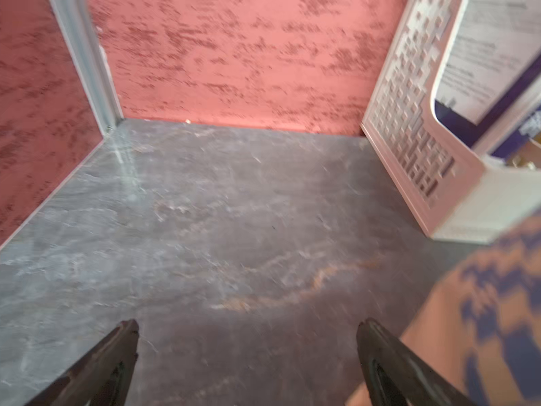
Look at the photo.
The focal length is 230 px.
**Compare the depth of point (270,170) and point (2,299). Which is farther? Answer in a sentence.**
I think point (270,170).

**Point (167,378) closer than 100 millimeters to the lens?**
nope

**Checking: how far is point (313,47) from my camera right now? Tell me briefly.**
368 millimeters from the camera.

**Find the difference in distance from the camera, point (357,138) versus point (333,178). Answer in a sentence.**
Depth difference is 90 millimeters.

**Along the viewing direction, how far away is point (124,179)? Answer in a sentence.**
It's 278 millimeters away.

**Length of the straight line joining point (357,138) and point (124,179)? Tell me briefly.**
About 377 millimeters apart.

